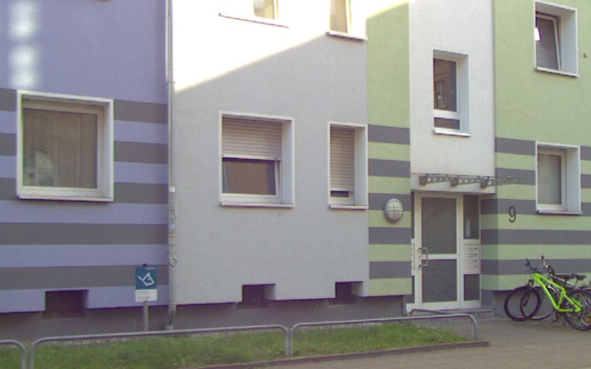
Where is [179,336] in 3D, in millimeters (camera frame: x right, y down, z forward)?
(-1539, 1940, 9337)

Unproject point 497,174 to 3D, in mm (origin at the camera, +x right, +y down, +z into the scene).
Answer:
(3750, -158, 13382)

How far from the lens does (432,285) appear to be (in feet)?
43.6

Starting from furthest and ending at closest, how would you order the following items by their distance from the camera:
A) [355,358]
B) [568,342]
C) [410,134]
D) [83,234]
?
1. [410,134]
2. [568,342]
3. [83,234]
4. [355,358]

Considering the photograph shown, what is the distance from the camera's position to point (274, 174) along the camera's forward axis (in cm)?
1166

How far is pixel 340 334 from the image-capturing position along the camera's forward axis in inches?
394

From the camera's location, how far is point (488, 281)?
44.6 ft

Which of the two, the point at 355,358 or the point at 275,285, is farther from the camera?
the point at 275,285

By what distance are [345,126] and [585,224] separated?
236 inches

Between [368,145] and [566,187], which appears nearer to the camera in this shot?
[368,145]

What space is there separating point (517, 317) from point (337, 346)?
5.32 m

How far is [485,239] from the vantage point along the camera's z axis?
13673 mm

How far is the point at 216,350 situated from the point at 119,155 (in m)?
3.15

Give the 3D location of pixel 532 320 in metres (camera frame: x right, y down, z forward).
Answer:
(4.23, 2.34, 12.72)

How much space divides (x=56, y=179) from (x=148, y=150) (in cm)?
134

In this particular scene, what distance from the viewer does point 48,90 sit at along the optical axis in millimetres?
9508

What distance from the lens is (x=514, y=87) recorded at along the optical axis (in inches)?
556

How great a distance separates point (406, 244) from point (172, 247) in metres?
4.46

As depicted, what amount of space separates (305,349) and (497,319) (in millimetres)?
5107

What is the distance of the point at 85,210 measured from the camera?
965 centimetres

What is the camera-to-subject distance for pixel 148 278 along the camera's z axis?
953cm

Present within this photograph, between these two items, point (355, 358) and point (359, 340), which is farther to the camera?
point (359, 340)

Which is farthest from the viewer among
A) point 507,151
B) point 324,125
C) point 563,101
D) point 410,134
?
point 563,101
